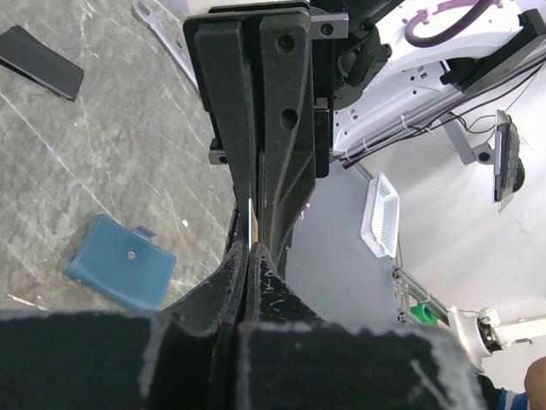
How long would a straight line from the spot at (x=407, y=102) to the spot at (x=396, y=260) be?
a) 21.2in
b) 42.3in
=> a
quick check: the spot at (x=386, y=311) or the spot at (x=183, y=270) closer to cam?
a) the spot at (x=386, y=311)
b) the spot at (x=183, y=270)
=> b
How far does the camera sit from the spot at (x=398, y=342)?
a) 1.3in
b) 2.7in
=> a
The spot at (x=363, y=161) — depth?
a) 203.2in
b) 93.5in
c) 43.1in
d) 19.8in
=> c
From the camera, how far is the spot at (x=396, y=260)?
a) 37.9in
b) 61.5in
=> a
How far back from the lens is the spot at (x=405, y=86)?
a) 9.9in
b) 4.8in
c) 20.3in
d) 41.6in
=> c
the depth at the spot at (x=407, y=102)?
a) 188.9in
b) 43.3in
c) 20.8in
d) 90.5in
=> c
